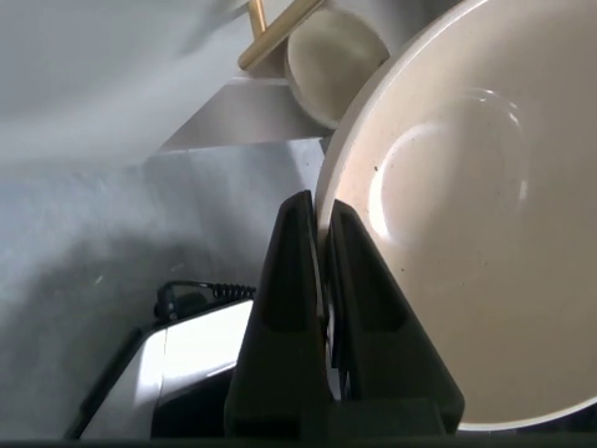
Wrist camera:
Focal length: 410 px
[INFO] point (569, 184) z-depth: 18.2 centimeters
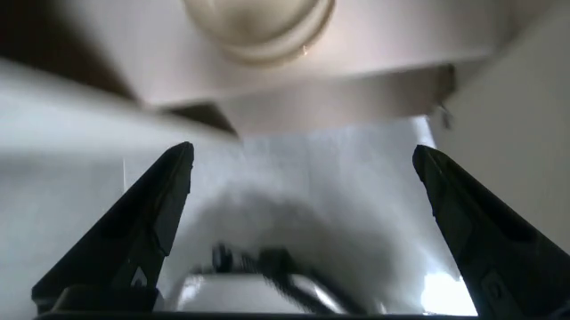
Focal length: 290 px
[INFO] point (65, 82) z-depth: 28.7 centimeters
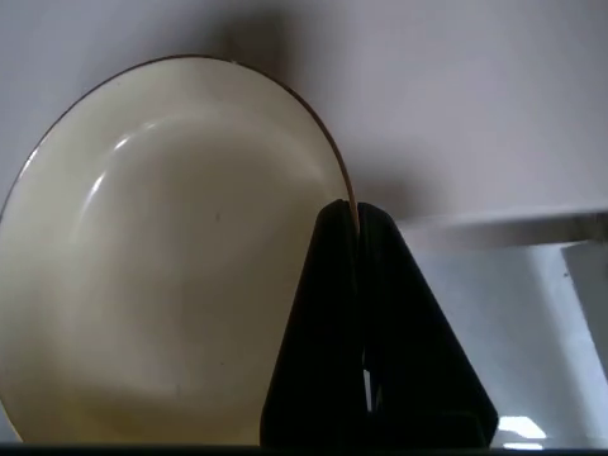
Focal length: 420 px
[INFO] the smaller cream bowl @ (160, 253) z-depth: 17.5 centimeters
